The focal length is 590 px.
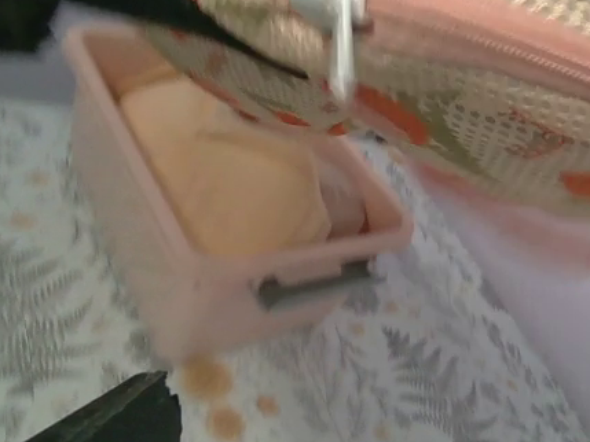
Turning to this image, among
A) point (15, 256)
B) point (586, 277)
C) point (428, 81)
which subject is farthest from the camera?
point (586, 277)

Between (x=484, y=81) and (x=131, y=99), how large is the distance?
47.8 centimetres

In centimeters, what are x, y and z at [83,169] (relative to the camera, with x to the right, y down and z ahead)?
(-18.9, -4.8, 57.8)

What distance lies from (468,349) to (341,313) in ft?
0.49

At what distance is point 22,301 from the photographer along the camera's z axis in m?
0.50

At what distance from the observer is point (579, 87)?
0.10 m

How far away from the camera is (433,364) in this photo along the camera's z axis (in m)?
0.59

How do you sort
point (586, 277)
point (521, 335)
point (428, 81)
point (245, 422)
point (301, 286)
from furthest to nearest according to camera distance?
point (521, 335), point (586, 277), point (245, 422), point (301, 286), point (428, 81)

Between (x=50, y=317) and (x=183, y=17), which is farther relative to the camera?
(x=50, y=317)

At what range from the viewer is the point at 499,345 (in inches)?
25.49

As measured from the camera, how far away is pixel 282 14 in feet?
0.44

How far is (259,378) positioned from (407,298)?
21.2 cm

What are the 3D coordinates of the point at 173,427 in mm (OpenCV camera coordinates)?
(-19, 34, 103)

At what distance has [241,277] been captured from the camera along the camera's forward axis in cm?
39.7

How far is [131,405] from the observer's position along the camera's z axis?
0.291 feet

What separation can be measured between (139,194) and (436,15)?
346 mm

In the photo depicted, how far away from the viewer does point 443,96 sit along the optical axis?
11.2 cm

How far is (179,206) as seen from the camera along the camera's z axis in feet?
1.55

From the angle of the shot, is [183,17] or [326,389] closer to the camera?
[183,17]

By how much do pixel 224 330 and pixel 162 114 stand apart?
186 mm

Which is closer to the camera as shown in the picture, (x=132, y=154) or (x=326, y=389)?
(x=132, y=154)

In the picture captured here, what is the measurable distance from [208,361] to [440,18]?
45.0 centimetres

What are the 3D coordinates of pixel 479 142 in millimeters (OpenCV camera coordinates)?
(39, -17, 121)
